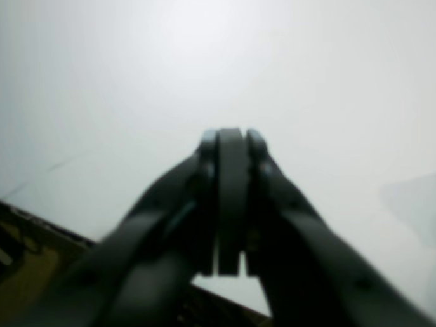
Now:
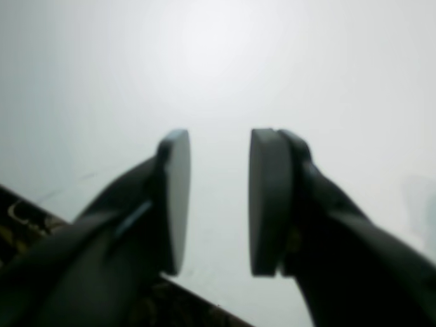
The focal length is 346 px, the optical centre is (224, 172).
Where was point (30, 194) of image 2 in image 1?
out of view
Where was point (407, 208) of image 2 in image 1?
[405, 173]
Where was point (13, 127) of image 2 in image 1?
out of view
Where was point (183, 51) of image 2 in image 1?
[147, 22]
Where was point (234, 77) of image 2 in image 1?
[206, 47]
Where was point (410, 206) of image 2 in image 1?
[409, 170]
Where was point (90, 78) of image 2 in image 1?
[48, 60]
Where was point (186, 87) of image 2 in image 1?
[155, 61]
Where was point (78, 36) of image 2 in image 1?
[30, 15]
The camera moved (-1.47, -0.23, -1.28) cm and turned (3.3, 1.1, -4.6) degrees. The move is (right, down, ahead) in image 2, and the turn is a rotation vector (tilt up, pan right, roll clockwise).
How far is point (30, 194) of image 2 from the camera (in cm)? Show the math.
Same point in image 1: out of view, so can't triangulate
Depth ≈ 17.3 cm
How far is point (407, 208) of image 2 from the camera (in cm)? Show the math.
Same point in image 1: (405, 173)
Lens distortion: small
Corrected for the turn = (405, 173) rotated by (-3.3, -1.1, 4.6) degrees = (396, 207)
Shift in x = 396 - 407 = -11 px
Pixels from centre = 396 - 224 = 172 px
Depth = (focal length × move right - pixels from centre × move ahead) / shift = (346 × (-1.47) - 172 × (-1.28)) / (-11) = (-508.62 - (-220.16)) / (-11) = -288.46 / (-11) = 26.2 cm
